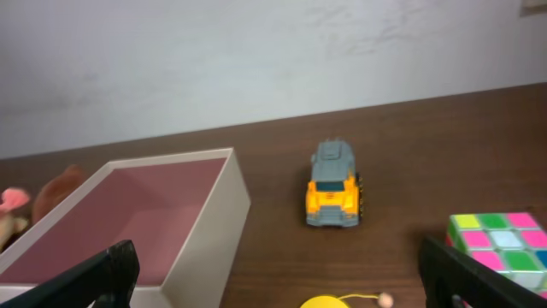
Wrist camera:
the puzzle cube at pixel (502, 238) lateral displacement (cm) ... 17.5 to the right
fingertip plane to the puzzle cube at pixel (502, 238) (cm) ... 9.2
